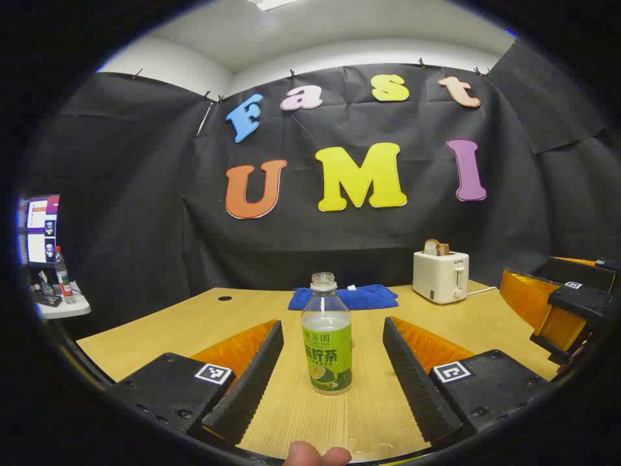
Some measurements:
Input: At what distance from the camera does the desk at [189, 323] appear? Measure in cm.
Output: 42.8
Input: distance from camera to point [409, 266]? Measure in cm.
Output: 71.3
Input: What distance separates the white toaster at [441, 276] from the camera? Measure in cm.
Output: 47.4
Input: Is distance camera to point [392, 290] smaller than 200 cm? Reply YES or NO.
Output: YES.
